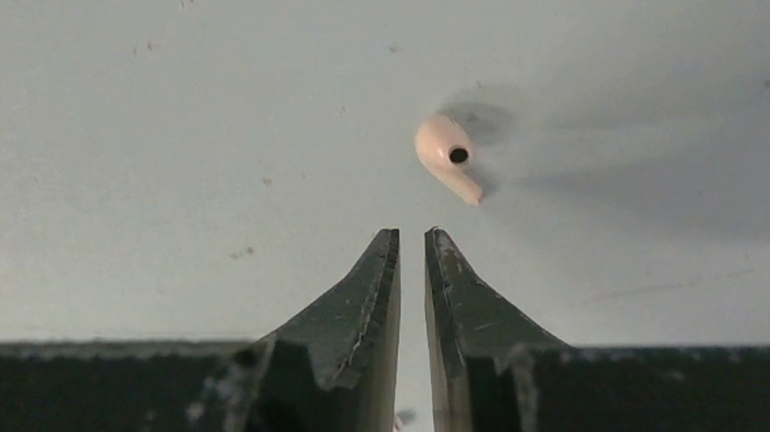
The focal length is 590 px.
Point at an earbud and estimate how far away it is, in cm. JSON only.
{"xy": [443, 142], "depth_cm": 17.3}
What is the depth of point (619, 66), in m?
0.17
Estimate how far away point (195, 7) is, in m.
0.16
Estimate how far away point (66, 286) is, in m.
0.19
